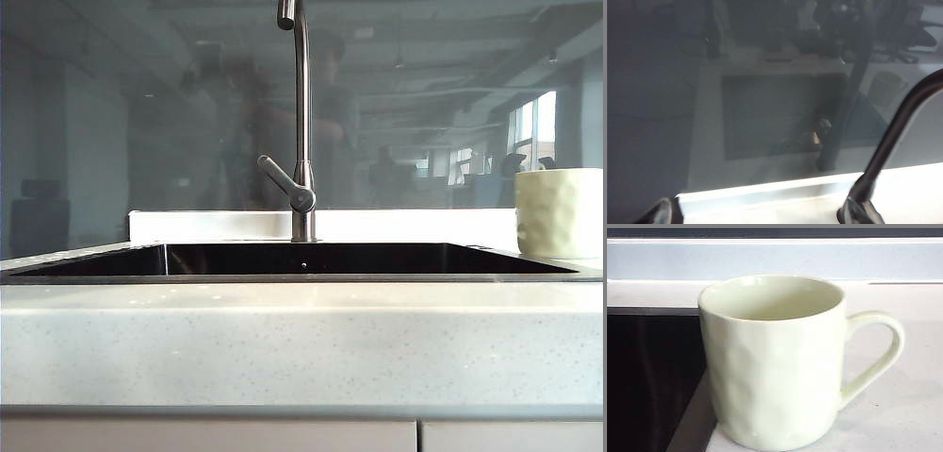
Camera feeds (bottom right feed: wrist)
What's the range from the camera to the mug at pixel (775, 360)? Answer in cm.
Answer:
24.0 centimeters
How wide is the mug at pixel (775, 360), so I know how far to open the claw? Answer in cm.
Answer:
12.3 centimeters
